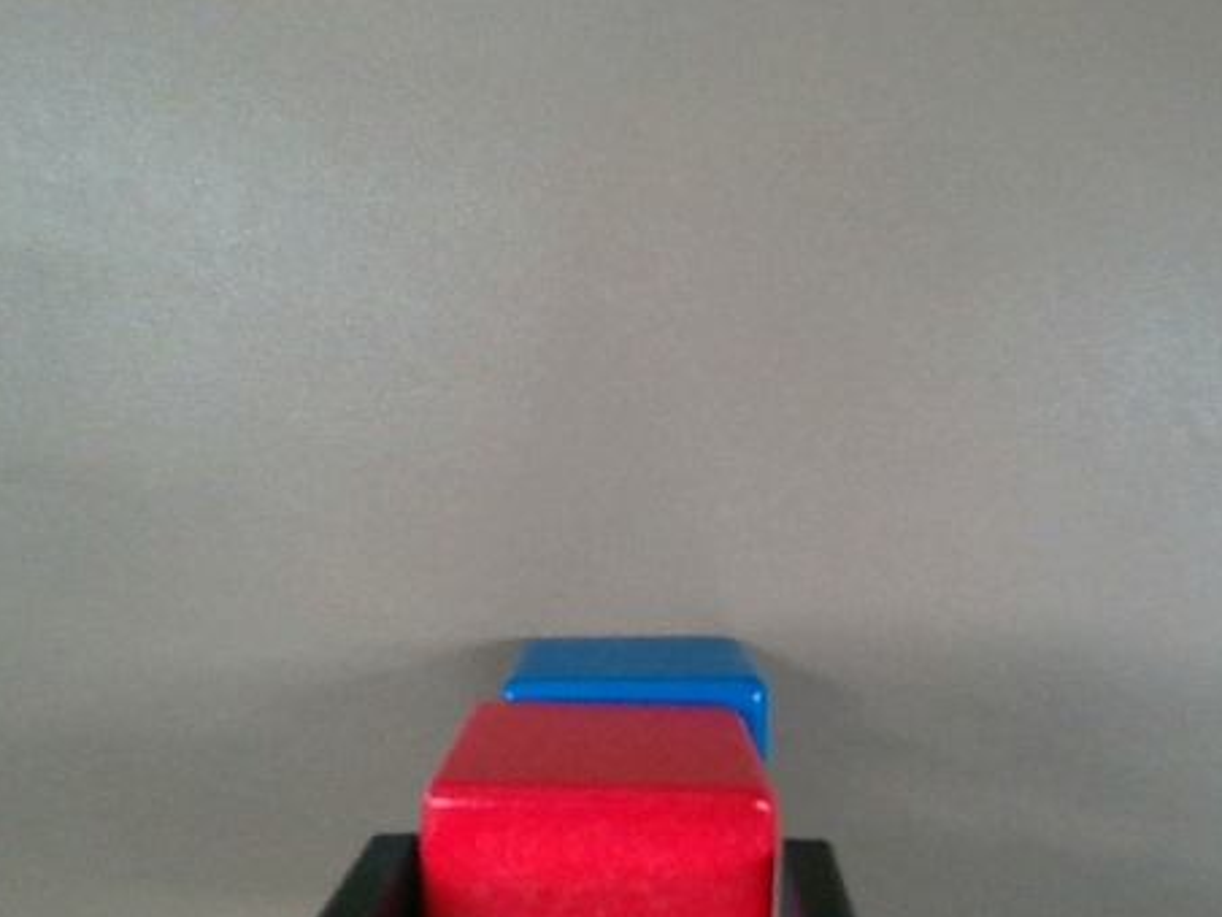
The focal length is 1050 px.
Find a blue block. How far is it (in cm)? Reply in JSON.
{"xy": [636, 672], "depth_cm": 20.5}
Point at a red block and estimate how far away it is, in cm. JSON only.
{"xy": [601, 837], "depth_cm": 14.2}
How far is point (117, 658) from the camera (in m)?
0.233
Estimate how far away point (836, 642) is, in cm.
24.2
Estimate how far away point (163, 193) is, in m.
0.228
